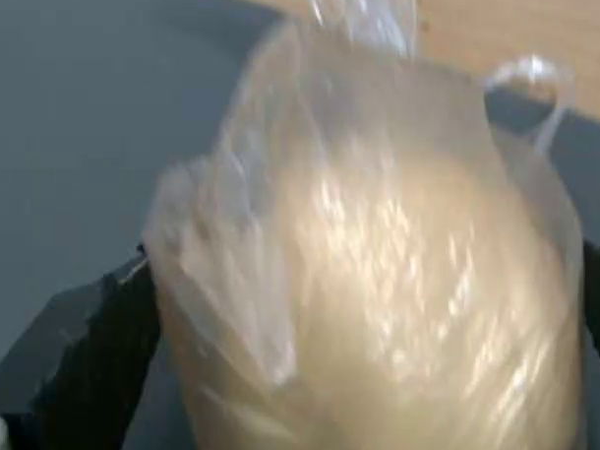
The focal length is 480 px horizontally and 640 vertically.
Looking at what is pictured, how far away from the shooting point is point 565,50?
0.198 metres

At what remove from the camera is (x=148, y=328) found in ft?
0.354

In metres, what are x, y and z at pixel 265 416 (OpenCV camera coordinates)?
(-0.006, 0.026, 0.087)

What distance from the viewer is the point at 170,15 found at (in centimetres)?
21.0

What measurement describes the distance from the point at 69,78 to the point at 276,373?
0.141 metres

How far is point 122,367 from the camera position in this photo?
0.321 feet

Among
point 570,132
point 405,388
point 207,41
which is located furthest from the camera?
point 207,41

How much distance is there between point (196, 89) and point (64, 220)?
59 mm

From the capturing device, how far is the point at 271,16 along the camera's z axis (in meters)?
0.210

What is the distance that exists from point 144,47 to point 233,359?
0.137 metres

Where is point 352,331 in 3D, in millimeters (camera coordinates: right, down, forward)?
(9, 14, 83)

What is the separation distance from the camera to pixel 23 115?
17.4 centimetres

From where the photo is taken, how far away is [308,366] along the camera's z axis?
0.084m

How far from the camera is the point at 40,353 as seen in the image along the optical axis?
0.083 m

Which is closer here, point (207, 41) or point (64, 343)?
point (64, 343)

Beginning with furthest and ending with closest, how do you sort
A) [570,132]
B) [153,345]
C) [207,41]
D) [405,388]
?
[207,41] > [570,132] > [153,345] > [405,388]

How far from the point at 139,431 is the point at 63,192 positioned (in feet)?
0.226

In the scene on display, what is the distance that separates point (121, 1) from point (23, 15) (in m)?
0.038

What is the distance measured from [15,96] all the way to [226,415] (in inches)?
5.43

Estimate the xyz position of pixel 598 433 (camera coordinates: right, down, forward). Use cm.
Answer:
(7.2, 3.7, 10.7)

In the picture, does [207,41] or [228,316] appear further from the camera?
[207,41]

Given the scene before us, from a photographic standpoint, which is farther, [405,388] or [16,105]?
[16,105]

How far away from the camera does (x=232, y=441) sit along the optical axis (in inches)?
3.57
